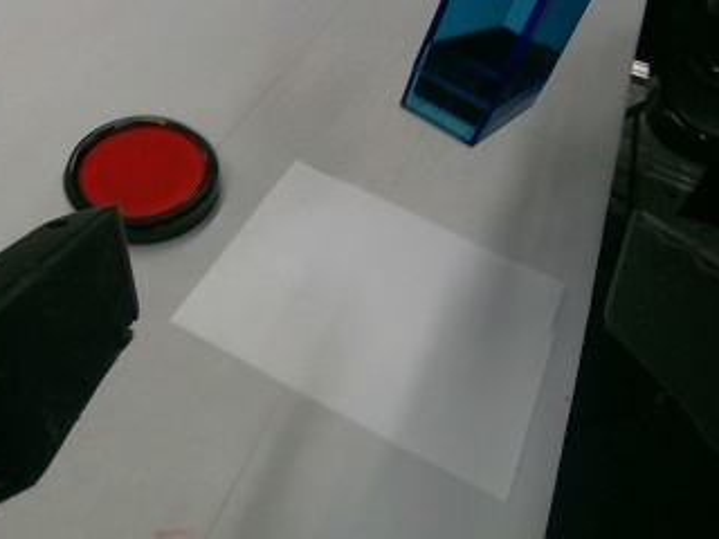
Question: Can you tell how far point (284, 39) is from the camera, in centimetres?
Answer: It's about 30.6 centimetres away.

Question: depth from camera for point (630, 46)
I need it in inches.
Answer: 14.1 inches from the camera.

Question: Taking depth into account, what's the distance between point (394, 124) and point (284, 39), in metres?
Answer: It comes to 0.096 metres.

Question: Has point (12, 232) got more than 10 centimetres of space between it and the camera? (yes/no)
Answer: yes

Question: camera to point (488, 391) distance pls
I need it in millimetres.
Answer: Estimated at 204 millimetres.

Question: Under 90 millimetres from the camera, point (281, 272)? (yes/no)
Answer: no

